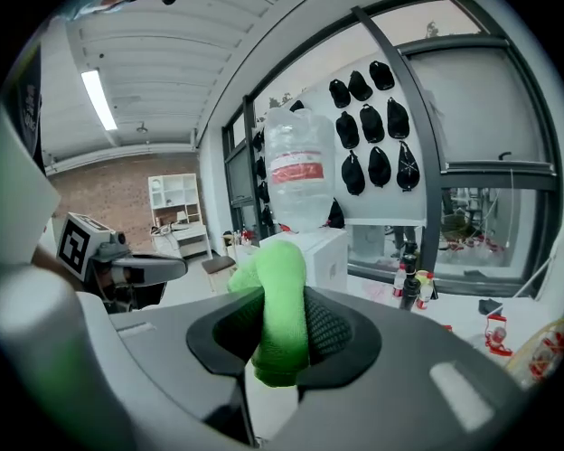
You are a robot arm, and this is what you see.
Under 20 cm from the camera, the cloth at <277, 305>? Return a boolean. True
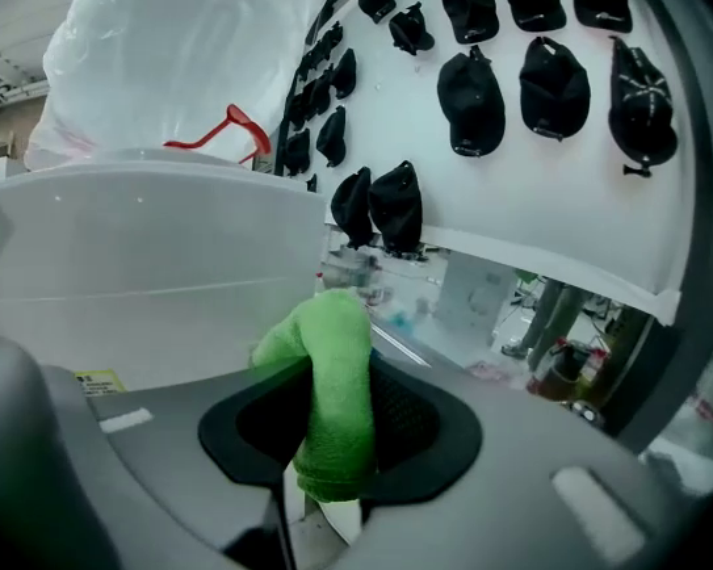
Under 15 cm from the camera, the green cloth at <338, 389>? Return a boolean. True
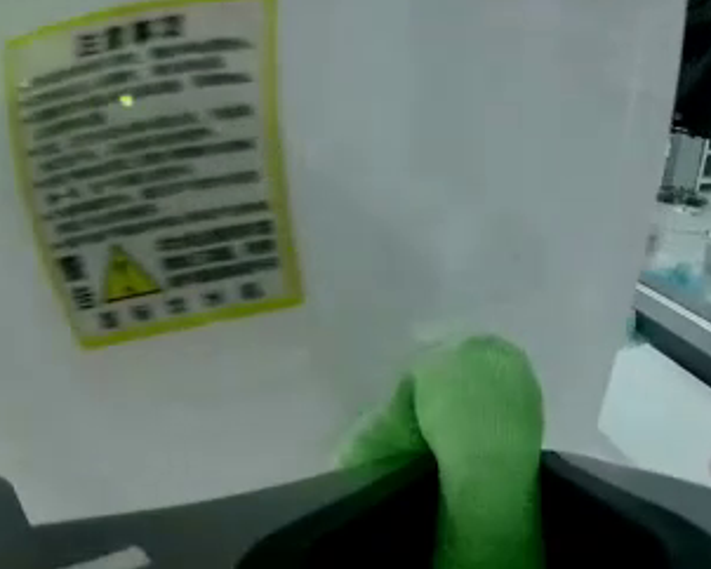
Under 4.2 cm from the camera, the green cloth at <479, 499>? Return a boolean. False
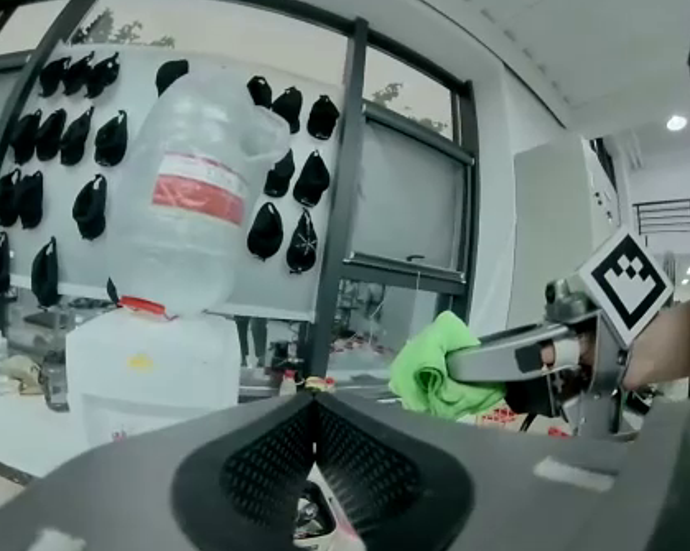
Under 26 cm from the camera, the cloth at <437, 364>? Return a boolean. True
